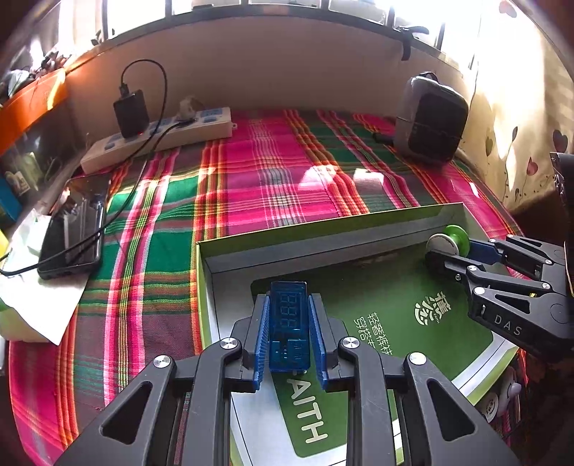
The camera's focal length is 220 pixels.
Who is nearer to the camera, the power strip at 200,131 or the box at 250,241? -> box
Depth of the blue USB meter at 287,323 from the viewer, in mm? Roughly is fine. Just the number. -> 115
depth of pixel 412,180
In mm, please. Roughly is fine. Just the number. -> 242
Between pixel 283,56 and pixel 419,260, which is nearer the lens? -> pixel 419,260
Not the pixel distance, the real one: how far is the power strip at 200,131 from the box at 250,241, in mm? Roughly is fine. Just the number. -> 216
How far is the blue USB meter at 287,323 to pixel 366,122, in mm? Roughly is fine. Just the number. -> 392
How far is pixel 345,280 from where the picture was taken, in mm? Roughly is fine. Just the number. -> 149
